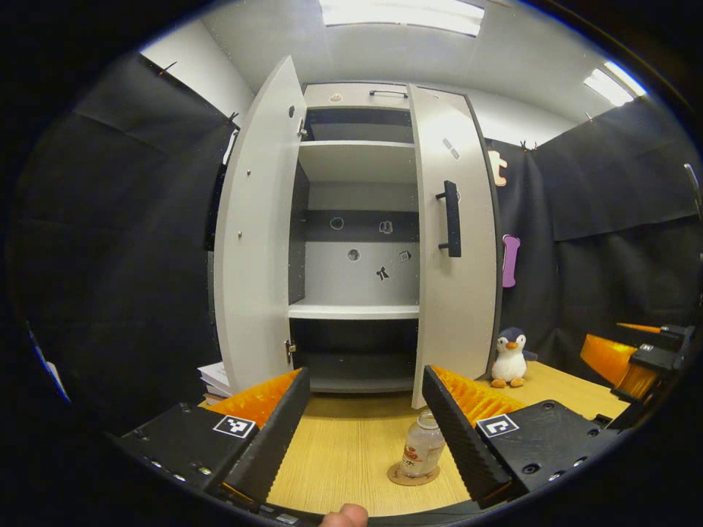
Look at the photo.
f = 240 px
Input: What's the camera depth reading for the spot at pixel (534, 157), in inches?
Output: 34.7
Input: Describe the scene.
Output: A tall white and grey cabinet with its left door open stands on a light wooden surface, showing mostly empty shelves. A bottle on a round coaster sits in front of it, and a plush penguin is to the right. Black cloth hangs on both sides, and gripper jaws with orange parts reach in from the bottom.
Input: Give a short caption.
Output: Robot gripper facing an open cabinet
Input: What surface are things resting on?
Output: A light wooden tabletop
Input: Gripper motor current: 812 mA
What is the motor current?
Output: 812 mA
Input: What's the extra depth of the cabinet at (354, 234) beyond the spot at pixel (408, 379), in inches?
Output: 9.5
